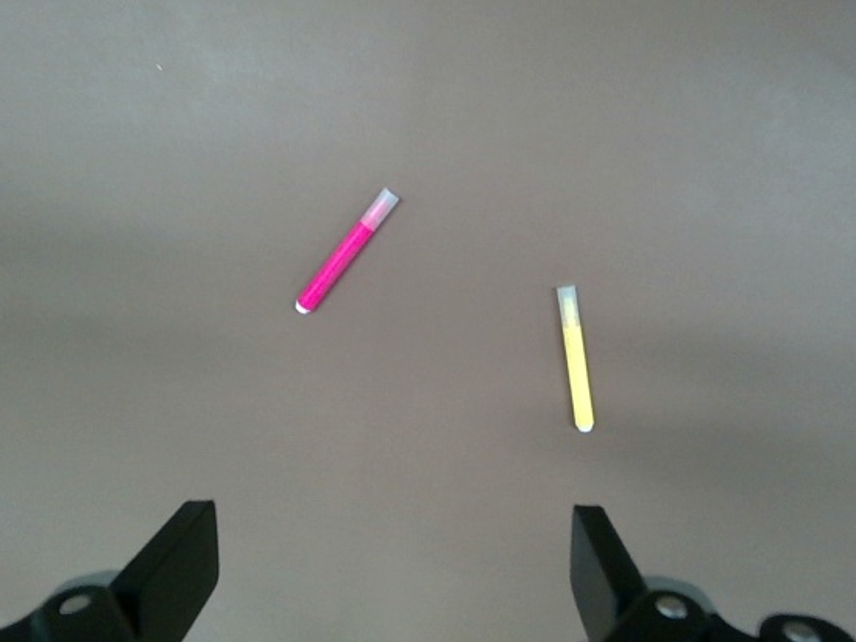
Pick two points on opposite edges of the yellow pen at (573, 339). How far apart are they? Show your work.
Physical size ≈ 13.4 cm
Endpoints: (566, 285), (586, 432)
Apparent size = sqrt((586 - 566)^2 + (432 - 285)^2) = 148 px
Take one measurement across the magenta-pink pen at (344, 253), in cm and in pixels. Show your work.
Physical size ≈ 13.1 cm
Endpoints: (299, 311), (391, 194)
Apparent size = sqrt((391 - 299)^2 + (311 - 194)^2) = 149 px
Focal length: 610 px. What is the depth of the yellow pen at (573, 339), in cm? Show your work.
Distance = focal length * physical size / apparent size = 610 * 13.4 / 148 = 55.2 cm
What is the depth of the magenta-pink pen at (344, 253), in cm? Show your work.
Distance = focal length * physical size / apparent size = 610 * 13.1 / 149 = 53.6 cm
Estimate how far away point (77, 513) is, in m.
0.597
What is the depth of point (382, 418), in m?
0.556
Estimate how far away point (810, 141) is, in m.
0.486
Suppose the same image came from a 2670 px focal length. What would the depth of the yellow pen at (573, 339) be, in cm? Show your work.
Distance = focal length * physical size / apparent size = 2670 * 13.4 / 148 = 241.7 cm
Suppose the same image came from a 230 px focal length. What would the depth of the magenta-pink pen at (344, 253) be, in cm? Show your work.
Distance = focal length * physical size / apparent size = 230 * 13.1 / 149 = 20.2 cm
